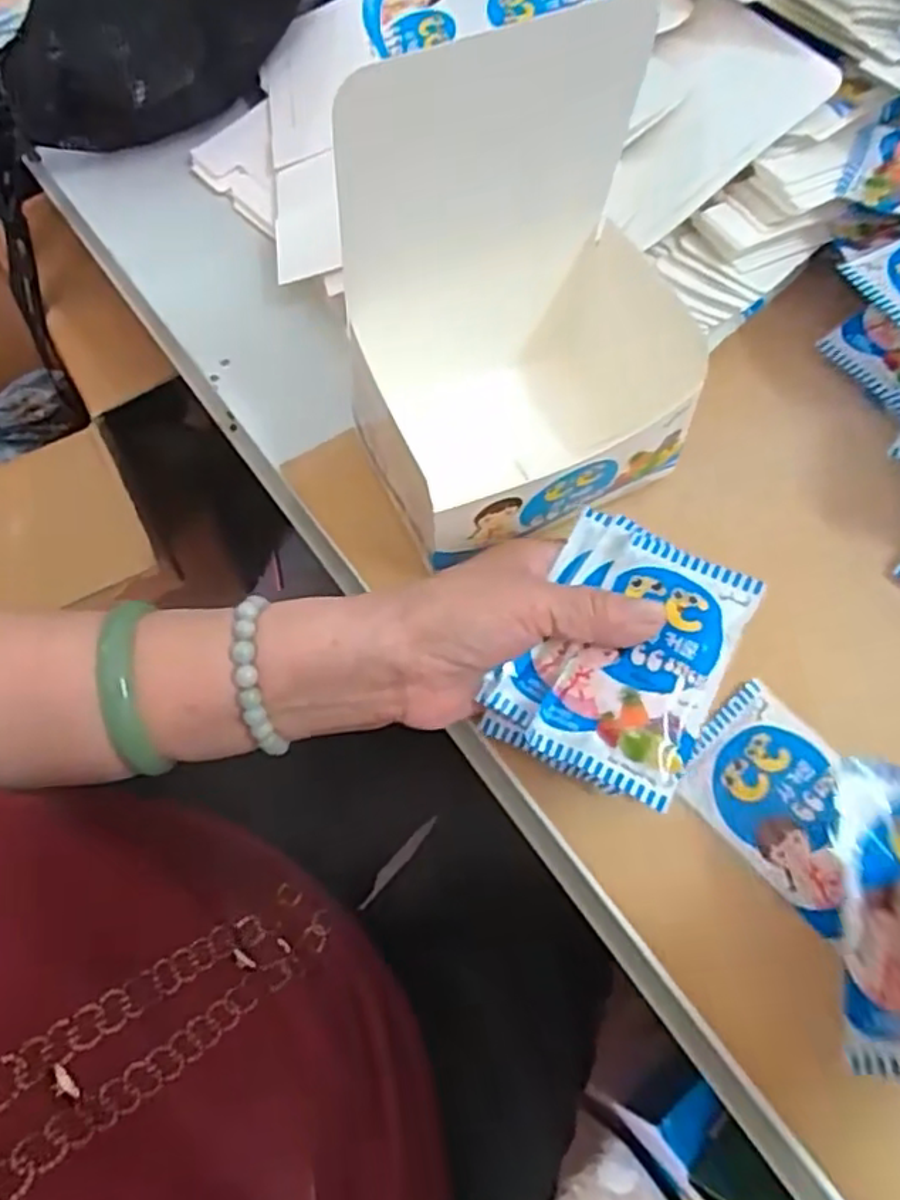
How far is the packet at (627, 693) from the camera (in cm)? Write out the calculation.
Endpoints: (670, 543), (563, 773)
Physical span ≈ 10.7 cm
Span in pixels = sqrt((670 - 563)^2 + (773 - 543)^2) = 254 px
Focal length ≈ 800 px
Depth = focal length * physical span / span in pixels = 800 * 10.7 / 254 = 33.7 cm
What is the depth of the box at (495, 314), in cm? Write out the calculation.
Endpoints: (468, 36), (543, 528)
Physical span ≈ 23.0 cm
Span in pixels = sqrt((543 - 468)^2 + (528 - 36)^2) = 498 px
Depth = focal length * physical span / span in pixels = 800 * 23.0 / 498 = 36.9 cm
